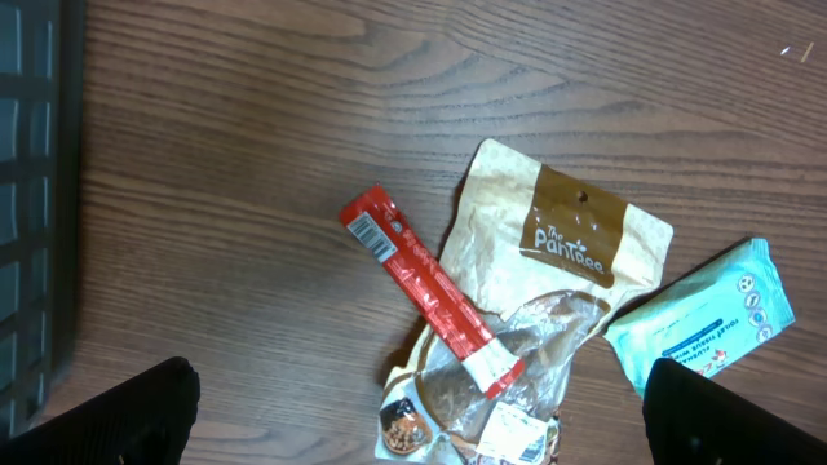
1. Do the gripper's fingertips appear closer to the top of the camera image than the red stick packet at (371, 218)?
no
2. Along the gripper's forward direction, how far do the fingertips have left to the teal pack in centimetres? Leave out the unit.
17.0
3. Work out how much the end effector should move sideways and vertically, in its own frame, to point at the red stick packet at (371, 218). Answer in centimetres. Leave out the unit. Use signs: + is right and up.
[-2.7, -3.6]
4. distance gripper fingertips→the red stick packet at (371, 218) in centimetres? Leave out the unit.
17.6
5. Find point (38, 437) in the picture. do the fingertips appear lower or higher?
higher
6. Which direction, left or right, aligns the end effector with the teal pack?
right
